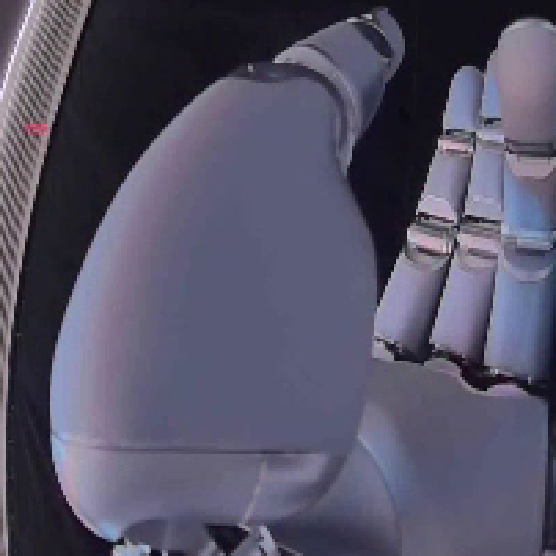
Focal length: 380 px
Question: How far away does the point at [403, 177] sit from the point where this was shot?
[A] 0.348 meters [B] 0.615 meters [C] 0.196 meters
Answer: B

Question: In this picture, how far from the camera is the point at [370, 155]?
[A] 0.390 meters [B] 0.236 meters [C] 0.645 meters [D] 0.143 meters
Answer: C

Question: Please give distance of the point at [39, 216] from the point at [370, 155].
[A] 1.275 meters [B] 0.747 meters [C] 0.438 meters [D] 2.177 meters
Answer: A

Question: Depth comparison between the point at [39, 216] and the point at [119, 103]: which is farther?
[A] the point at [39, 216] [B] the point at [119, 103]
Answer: A

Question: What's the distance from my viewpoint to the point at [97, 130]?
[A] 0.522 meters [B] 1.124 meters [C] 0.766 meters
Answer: B

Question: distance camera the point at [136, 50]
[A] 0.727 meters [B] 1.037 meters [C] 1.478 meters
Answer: B

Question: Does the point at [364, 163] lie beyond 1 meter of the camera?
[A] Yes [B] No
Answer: B

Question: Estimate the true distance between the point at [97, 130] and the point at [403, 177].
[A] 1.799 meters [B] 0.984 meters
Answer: B

